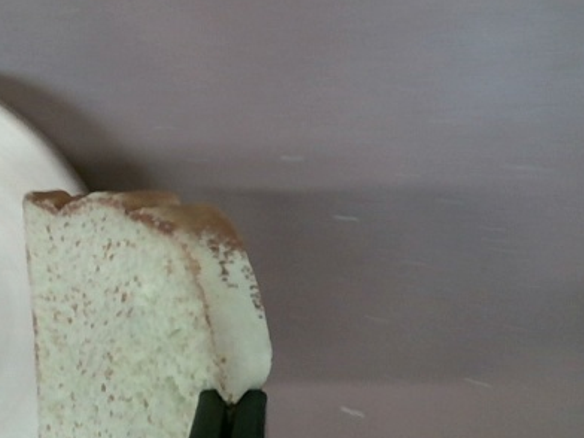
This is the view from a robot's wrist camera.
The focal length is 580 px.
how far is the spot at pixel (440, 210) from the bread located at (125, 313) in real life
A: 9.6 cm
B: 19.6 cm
B
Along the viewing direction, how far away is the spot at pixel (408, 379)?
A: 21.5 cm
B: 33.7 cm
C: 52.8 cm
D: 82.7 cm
B
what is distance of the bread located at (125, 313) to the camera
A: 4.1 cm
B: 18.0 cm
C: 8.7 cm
B
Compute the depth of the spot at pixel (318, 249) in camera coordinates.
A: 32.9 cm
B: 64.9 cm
A
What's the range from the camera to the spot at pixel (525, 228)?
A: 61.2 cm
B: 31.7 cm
B
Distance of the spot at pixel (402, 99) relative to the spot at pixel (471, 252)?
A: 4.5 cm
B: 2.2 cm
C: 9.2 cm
C
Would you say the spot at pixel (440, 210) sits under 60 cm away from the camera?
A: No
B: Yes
B
